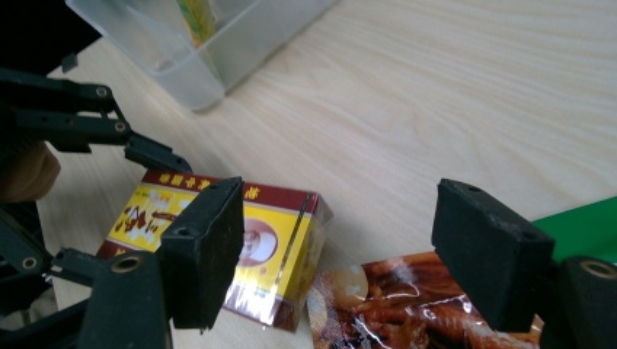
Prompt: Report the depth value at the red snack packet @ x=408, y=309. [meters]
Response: 0.133 m.

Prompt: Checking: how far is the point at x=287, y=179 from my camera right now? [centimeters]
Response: 20.7 cm.

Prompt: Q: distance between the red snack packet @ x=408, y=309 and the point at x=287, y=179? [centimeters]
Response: 10.7 cm.

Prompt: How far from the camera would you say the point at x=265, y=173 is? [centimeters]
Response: 21.6 cm.

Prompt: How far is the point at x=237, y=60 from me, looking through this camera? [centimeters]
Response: 26.3 cm.

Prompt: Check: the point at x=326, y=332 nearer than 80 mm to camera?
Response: No.

